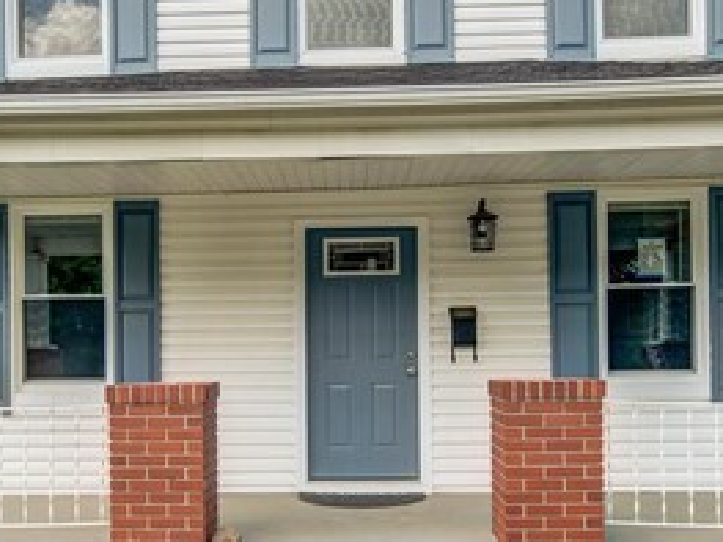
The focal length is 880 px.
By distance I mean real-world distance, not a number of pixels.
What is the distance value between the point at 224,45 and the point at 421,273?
7.60 ft

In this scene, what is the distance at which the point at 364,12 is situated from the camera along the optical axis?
6.79 m

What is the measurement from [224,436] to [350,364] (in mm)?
1123

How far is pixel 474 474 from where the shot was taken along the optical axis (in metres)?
6.72

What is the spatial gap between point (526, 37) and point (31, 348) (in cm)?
449

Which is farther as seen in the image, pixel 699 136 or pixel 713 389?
pixel 713 389

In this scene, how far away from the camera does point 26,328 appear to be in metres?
6.73

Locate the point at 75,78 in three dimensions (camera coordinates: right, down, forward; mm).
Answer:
(-2094, -1401, 6348)

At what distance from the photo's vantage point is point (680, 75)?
5141 millimetres

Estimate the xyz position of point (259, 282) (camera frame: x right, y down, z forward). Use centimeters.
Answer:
(-80, 9, 679)

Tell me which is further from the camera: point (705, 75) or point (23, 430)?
point (23, 430)

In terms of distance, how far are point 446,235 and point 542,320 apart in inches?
38.2

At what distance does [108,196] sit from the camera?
6.72 metres

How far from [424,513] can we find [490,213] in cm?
228

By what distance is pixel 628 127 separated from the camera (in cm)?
520

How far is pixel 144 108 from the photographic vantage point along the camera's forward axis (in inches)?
197

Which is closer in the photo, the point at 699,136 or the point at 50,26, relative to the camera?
the point at 699,136

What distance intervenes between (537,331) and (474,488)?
50.4 inches

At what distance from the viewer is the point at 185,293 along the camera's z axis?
22.2 feet

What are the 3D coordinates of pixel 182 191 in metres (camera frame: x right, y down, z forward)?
(-1.38, -0.61, 6.68)

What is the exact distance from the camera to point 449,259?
22.3ft
